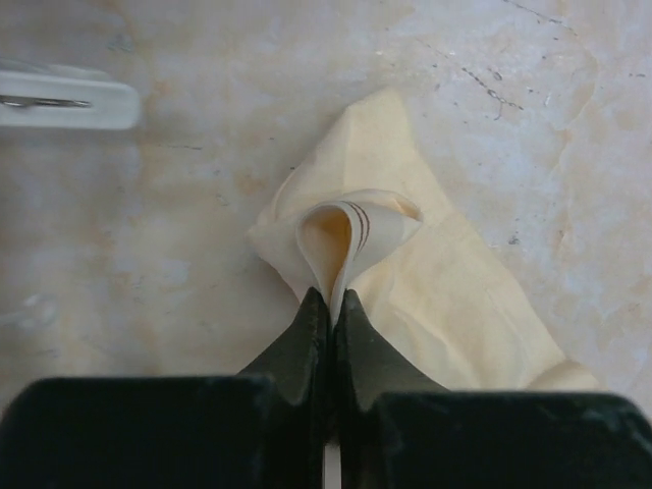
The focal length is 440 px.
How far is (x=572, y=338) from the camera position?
19.9 cm

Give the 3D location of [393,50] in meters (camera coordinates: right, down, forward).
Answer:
(0.031, -0.087, 0.196)

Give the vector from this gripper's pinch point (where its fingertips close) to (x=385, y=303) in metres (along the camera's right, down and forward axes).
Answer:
(0.022, 0.005, 0.036)

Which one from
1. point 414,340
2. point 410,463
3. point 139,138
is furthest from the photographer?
point 139,138

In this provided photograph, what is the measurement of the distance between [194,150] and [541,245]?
0.543ft

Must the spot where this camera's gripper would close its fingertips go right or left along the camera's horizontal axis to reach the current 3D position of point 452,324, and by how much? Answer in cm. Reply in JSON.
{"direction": "right", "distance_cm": 5.2}

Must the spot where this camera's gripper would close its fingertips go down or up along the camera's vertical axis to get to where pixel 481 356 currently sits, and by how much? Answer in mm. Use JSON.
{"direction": "down", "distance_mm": 29}

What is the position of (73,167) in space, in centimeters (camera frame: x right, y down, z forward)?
(-12.1, -3.7, 21.2)

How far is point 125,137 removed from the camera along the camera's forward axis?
8.21 inches

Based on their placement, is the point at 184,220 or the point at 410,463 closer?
the point at 410,463

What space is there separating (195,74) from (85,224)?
0.292 ft

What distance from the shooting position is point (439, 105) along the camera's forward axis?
0.20 meters

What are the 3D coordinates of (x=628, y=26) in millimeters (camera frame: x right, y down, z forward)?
(133, -95, 188)

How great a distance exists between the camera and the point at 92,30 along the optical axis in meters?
0.21

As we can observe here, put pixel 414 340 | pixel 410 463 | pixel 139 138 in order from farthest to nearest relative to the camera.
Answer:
pixel 139 138 > pixel 414 340 > pixel 410 463

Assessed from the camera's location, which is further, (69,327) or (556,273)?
(69,327)

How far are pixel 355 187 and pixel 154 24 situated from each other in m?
0.12

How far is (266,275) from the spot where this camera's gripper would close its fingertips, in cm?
6.6

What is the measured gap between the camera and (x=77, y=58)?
0.682 feet

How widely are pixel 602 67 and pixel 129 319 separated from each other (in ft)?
0.81

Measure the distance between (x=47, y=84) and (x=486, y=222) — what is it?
0.563ft

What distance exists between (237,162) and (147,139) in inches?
1.77

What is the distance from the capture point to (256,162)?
0.671 feet

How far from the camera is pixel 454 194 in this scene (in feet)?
0.65

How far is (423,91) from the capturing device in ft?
0.65

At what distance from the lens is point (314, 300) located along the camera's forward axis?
0.429ft

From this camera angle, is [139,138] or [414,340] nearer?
[414,340]
